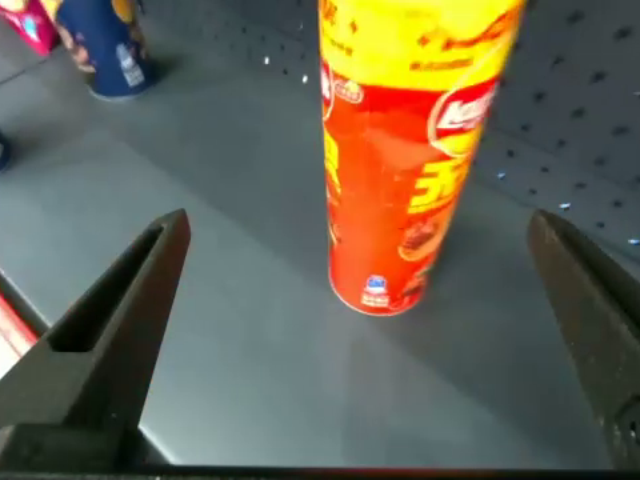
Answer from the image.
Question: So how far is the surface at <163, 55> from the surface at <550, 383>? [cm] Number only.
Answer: 45.5

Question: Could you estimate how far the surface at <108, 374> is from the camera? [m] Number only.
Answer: 0.079

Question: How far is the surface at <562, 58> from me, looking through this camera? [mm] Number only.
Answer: 252

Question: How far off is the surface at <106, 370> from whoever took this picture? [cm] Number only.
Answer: 7.9

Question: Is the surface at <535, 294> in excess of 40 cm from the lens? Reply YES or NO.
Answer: NO

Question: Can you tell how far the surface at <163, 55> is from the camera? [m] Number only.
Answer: 0.457

